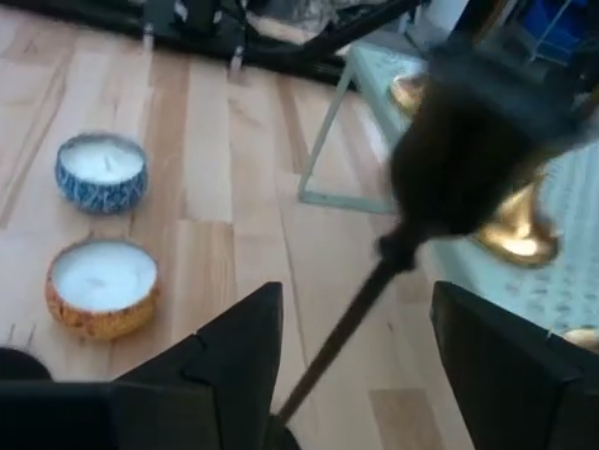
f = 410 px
distance from fingertips to the gold holder at pixel (518, 235) = 11.1 cm.
